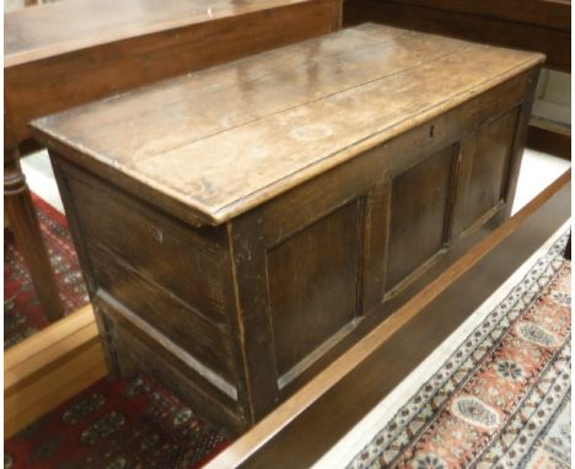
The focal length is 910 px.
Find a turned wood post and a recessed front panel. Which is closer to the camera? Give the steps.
Turned wood post: pixel (28, 227), depth ≈ 210.3 cm
Recessed front panel: pixel (313, 285), depth ≈ 185.6 cm
Comparison: 185.6 < 210.3
Closer: recessed front panel
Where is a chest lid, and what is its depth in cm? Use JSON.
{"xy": [275, 117], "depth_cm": 186.9}
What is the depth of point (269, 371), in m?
1.821
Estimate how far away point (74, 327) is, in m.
2.218
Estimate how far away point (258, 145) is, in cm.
175.5
